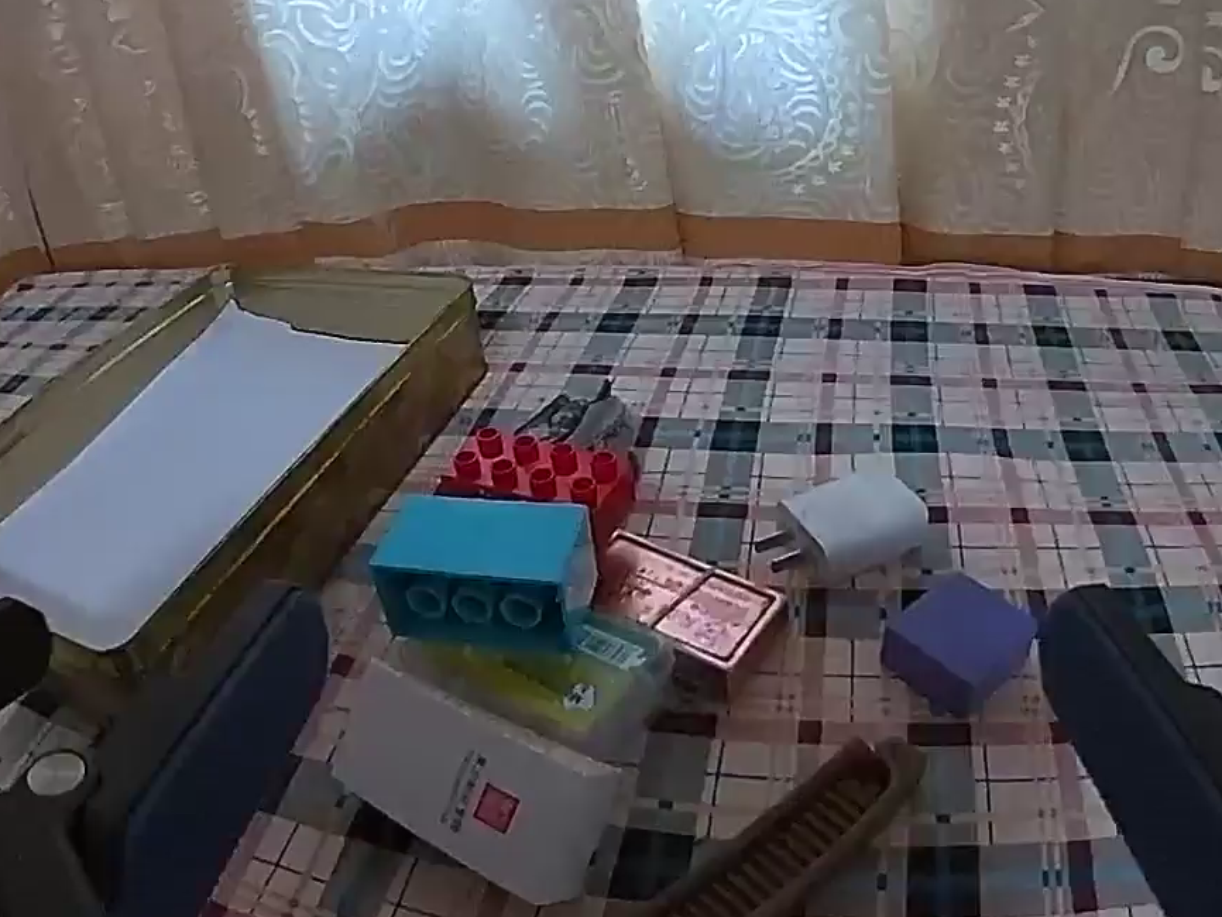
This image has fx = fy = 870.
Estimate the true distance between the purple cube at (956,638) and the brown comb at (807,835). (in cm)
Just about 8.5 cm.
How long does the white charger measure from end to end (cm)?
That's around 6.5 cm.
